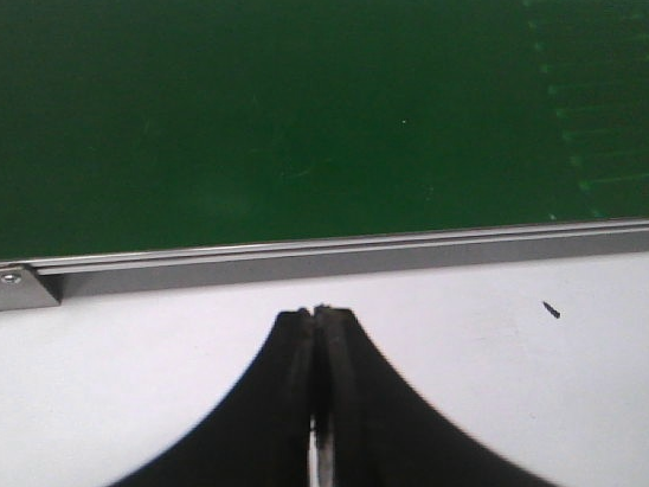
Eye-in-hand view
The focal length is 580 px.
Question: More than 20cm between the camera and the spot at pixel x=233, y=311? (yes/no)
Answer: yes

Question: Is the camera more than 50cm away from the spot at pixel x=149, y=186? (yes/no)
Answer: no

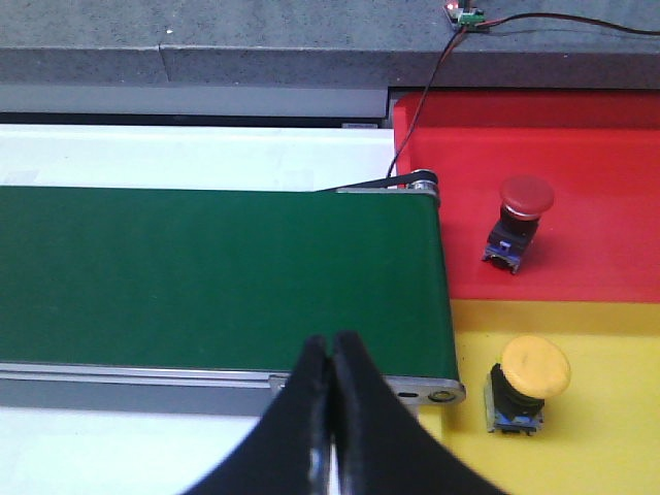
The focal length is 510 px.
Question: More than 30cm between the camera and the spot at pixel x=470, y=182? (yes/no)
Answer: yes

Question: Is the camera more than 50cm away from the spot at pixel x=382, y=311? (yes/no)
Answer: no

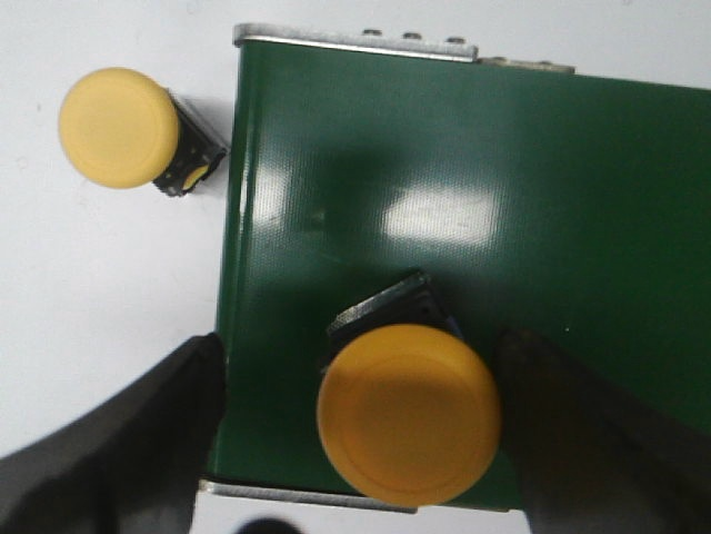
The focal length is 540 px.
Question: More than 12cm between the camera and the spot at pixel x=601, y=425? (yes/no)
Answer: no

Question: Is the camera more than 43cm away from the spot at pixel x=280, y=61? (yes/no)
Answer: no

